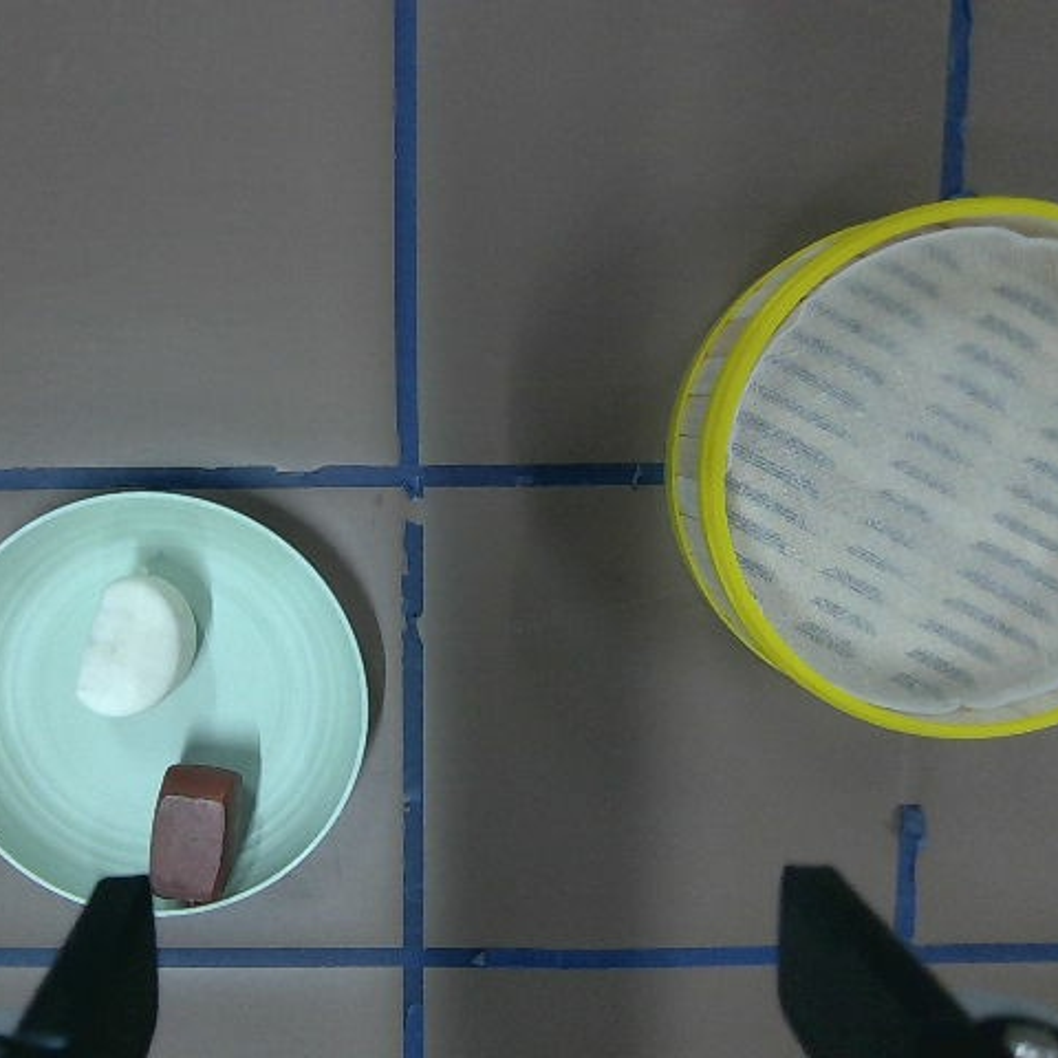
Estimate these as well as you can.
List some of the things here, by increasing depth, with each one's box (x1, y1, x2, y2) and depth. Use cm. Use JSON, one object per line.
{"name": "white oval object", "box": [77, 575, 196, 716], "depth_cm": 44.5}
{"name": "brown block", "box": [150, 765, 242, 904], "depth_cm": 45.4}

